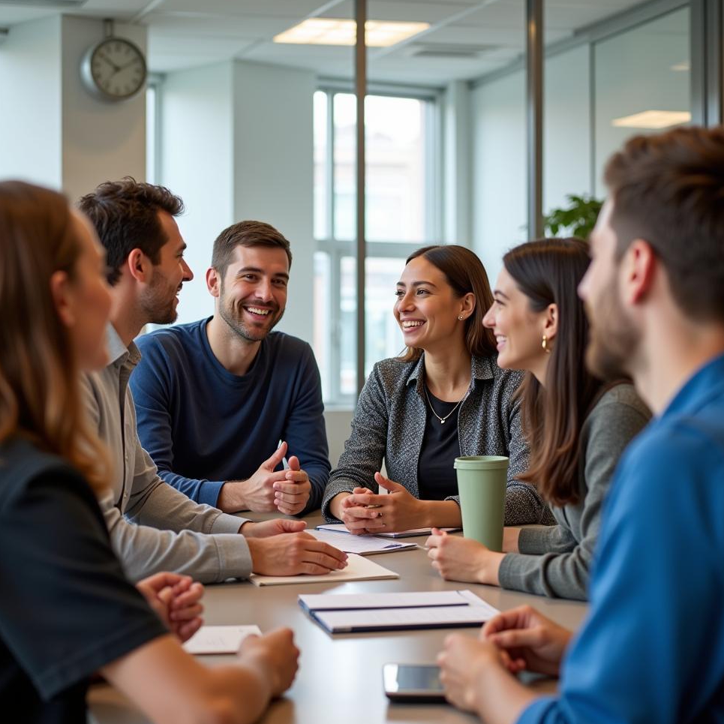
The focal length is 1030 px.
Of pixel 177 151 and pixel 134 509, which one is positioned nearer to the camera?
pixel 134 509

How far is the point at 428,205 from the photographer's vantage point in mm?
7623

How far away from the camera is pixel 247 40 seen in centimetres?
596

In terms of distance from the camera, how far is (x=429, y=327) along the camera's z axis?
9.03ft

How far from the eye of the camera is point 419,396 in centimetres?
274

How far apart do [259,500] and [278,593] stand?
2.61 feet

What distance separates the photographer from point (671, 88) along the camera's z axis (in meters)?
5.36

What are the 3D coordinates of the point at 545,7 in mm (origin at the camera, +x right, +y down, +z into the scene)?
(981, -1898, 5510)

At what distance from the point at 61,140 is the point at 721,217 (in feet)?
15.9

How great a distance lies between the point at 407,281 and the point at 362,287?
1.97 metres

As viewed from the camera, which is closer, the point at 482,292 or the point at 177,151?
the point at 482,292

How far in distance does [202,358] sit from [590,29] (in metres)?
3.95

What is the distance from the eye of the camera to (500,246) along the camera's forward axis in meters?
7.11

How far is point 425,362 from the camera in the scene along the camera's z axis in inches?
111

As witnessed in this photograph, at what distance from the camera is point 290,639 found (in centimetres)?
128

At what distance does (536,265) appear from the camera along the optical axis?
1.94 meters

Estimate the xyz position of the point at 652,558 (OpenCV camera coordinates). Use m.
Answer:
(0.24, 0.16, 0.86)

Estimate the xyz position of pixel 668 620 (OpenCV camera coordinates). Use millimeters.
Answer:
(253, 213, 848)

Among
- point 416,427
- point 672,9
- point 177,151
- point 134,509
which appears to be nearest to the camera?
point 134,509

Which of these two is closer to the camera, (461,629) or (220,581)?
(461,629)

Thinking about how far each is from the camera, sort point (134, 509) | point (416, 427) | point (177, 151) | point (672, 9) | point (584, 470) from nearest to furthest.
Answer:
point (584, 470) < point (134, 509) < point (416, 427) < point (672, 9) < point (177, 151)

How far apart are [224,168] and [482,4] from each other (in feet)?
6.29

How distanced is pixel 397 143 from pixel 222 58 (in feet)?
5.32
